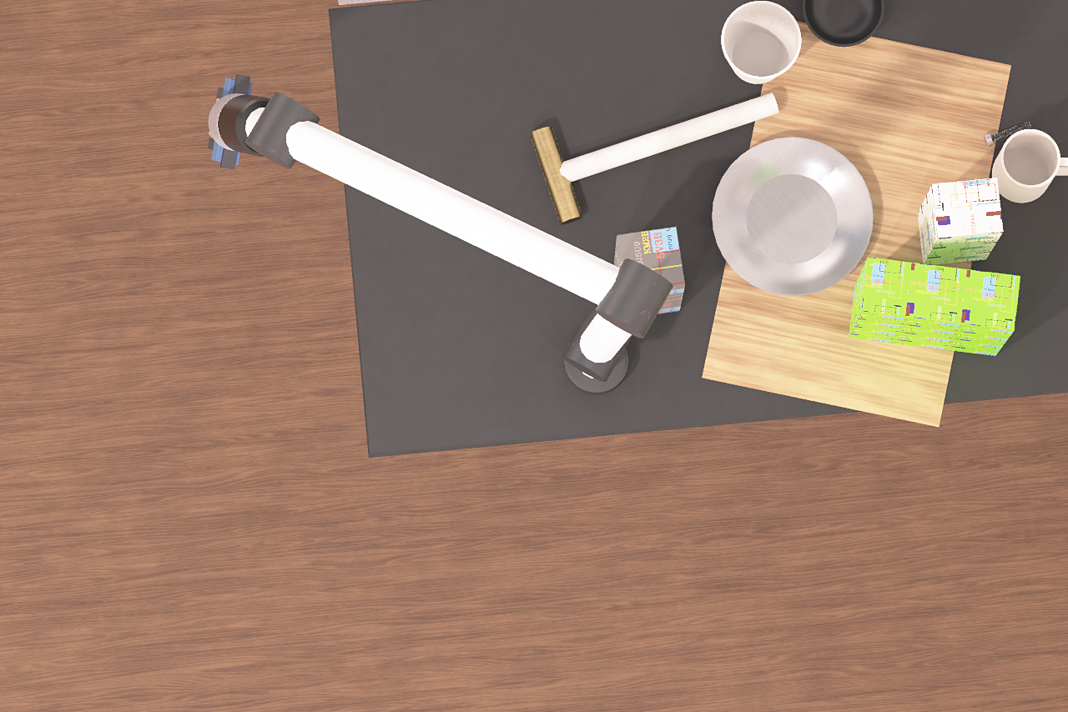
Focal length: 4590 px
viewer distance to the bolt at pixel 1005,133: 5.25 metres
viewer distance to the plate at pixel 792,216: 5.25 metres
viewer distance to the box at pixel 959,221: 5.05 metres
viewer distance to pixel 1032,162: 5.26 metres
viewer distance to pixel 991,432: 6.14 metres
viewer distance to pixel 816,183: 5.25 metres
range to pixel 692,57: 5.28 metres
